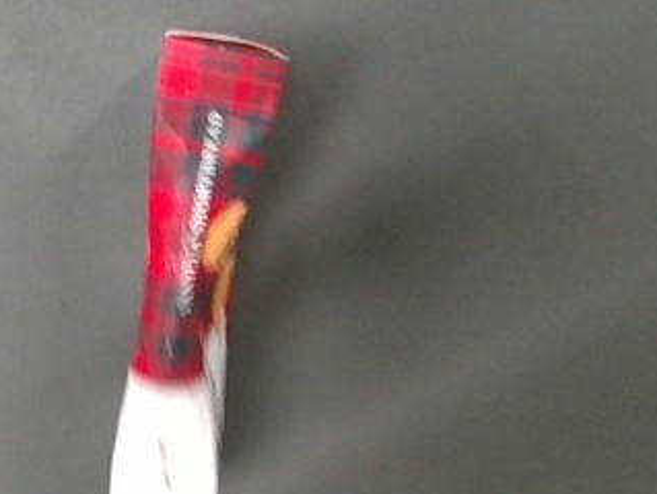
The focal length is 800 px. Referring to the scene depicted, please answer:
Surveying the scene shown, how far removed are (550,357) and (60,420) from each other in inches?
9.88

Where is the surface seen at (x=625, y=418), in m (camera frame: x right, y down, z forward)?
(0.157, 0.092, 0.439)

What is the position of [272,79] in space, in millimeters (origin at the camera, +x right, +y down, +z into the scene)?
(-19, -55, 273)

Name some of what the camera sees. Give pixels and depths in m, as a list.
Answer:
- box (196,272): 0.275 m

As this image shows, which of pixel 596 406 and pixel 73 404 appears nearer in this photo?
pixel 73 404

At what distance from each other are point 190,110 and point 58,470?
8.74 inches

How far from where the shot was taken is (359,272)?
39.1 centimetres

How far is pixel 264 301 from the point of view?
38.5 cm

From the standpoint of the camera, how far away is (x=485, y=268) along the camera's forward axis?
1.320 ft

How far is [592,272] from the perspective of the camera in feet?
1.356

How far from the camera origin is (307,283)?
387 mm

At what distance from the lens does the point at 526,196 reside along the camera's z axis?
39.7 centimetres

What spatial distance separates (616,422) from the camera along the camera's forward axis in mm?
438

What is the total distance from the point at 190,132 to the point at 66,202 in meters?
0.120

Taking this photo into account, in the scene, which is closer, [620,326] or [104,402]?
[104,402]

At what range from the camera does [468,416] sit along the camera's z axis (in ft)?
1.382

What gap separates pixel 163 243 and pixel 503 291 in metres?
0.196

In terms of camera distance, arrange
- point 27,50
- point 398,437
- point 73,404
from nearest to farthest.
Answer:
point 27,50, point 73,404, point 398,437
